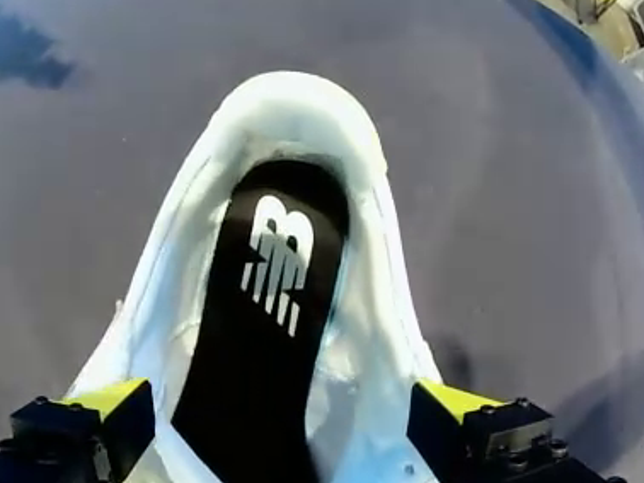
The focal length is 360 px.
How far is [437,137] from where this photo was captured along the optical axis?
0.229m

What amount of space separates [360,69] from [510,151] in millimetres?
124

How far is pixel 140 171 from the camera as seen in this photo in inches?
7.84

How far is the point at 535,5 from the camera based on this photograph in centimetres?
28.7

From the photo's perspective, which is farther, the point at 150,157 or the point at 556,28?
the point at 556,28

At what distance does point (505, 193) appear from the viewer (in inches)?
8.99

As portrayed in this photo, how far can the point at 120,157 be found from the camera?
19.9cm

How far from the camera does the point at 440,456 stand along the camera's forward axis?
0.264 ft

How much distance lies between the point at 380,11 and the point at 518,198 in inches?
7.06

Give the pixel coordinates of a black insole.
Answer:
(258, 342)

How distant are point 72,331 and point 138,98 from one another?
0.523 ft

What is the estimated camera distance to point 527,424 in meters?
0.065

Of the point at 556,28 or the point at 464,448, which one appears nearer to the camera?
the point at 464,448

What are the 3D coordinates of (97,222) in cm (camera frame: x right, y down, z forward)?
(-13.6, -1.2, 19.0)

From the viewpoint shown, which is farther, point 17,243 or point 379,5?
point 379,5

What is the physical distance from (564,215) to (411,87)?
0.499 ft

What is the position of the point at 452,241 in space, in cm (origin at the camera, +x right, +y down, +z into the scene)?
(8.2, 0.0, 21.6)

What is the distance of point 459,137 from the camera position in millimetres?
231
